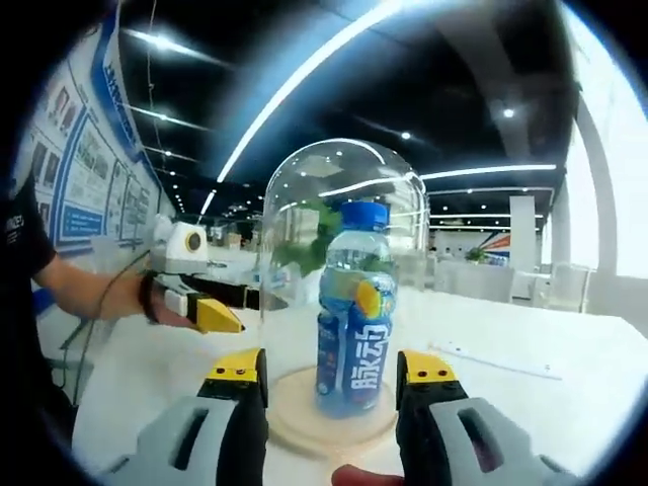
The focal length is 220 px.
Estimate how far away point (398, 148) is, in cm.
326.7
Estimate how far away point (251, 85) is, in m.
1.949
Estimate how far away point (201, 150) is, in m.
3.372
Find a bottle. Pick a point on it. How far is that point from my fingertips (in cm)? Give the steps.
Where the fingertips would meet: pixel (350, 336), depth ≈ 12.8 cm
Bottle: pixel (358, 282), depth ≈ 16.3 cm
Ahead = object depth − fingertip depth = 16.3 − 12.8 = 3.5 cm
Right of the fingertips ≈ 0.9 cm
Down from the fingertips ≈ -2.9 cm
Distance = √(ahead² + right² + down²) = √(3.5² + 0.9² + (-2.9)²) = 4.6 cm
